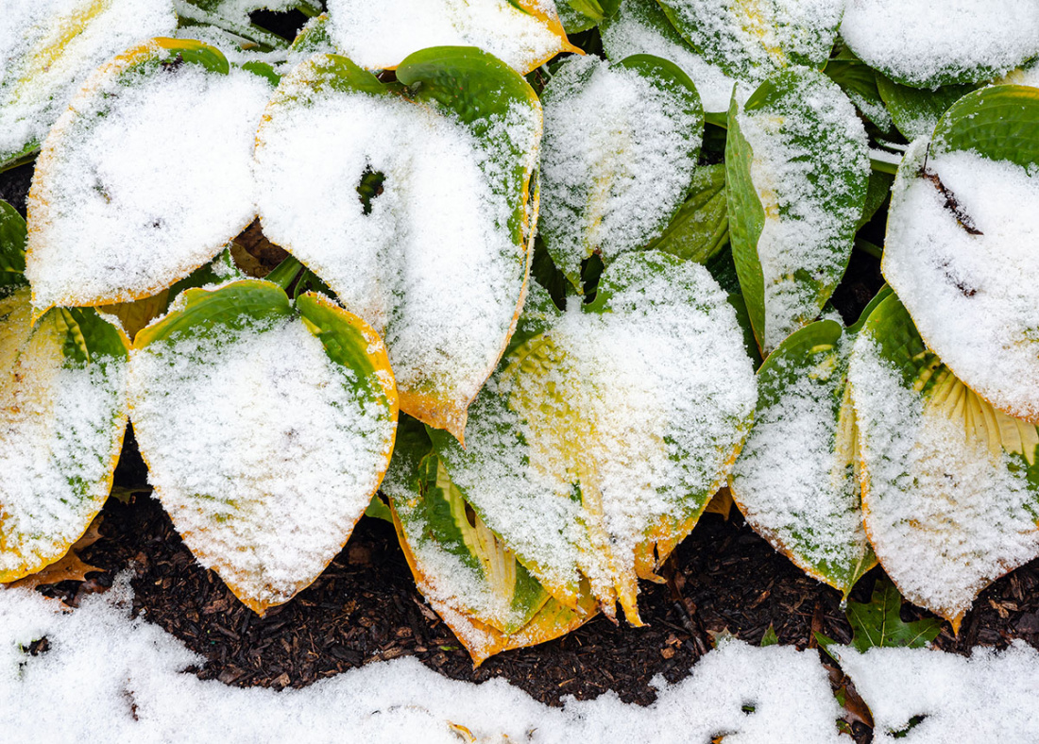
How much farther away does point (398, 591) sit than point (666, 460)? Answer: About 11.7 centimeters.
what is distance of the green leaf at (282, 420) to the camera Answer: About 61.1 centimeters.
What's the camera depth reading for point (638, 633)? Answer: About 74.4 centimeters.
